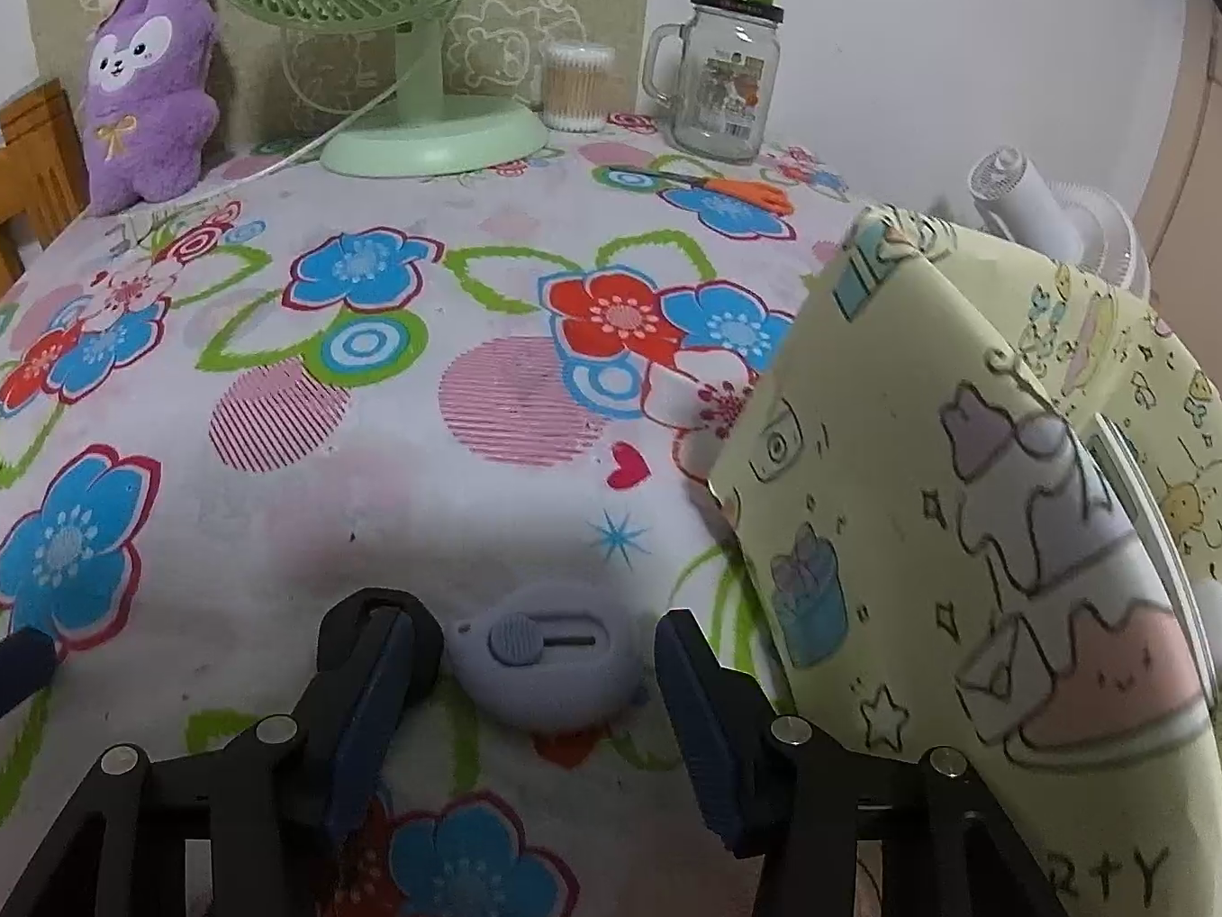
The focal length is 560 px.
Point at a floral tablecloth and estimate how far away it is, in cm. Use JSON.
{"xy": [378, 441], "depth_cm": 17.1}
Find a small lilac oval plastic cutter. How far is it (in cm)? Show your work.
Location: (544, 661)
Endpoints: (460, 683), (641, 635)
Span in pixels = √((641 − 460)² + (683 − 635)²) = 187 px
Real span ≈ 4.3 cm
Distance from the camera = focal length × real span / span in pixels = 560 × 4.3 / 187 = 12.9 cm
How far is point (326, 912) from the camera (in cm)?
8.8
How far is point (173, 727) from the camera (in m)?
0.110
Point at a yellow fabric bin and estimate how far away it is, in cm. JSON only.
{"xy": [944, 549], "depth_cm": 6.6}
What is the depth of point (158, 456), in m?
0.165
